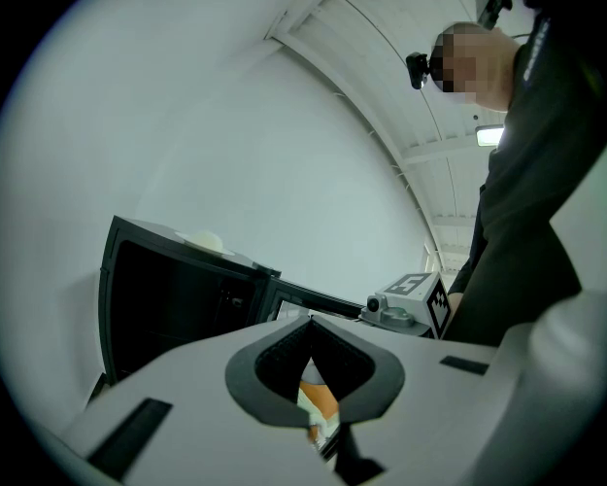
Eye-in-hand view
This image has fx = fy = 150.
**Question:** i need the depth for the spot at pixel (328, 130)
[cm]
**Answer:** 101.5 centimeters

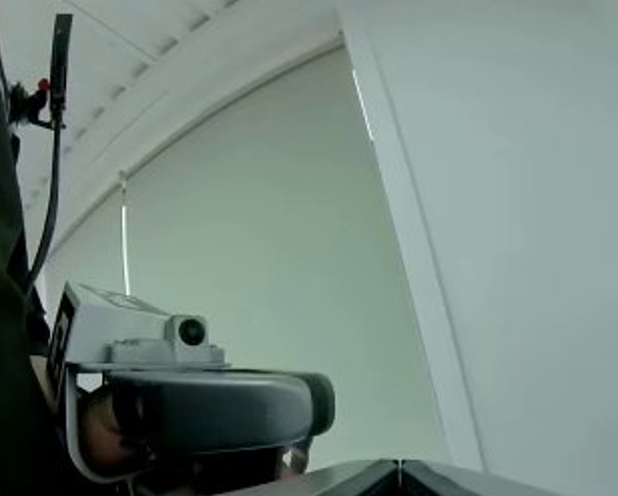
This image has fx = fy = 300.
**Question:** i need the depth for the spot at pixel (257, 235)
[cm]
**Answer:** 141.5 centimeters

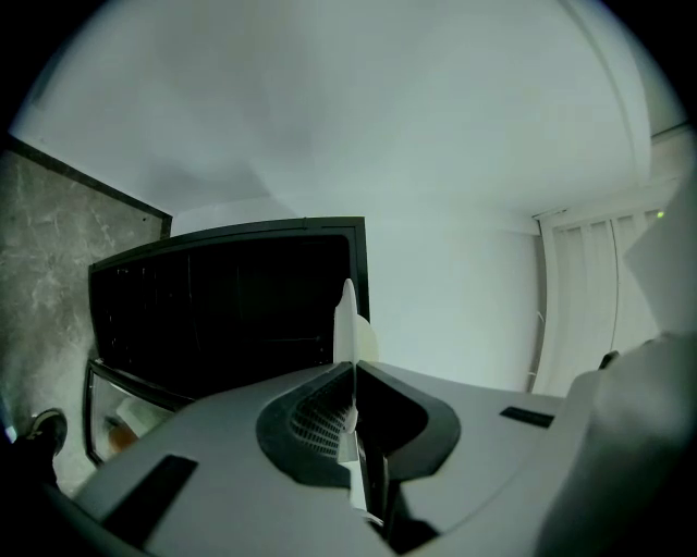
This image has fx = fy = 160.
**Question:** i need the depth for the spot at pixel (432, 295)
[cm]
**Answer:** 81.4 centimeters

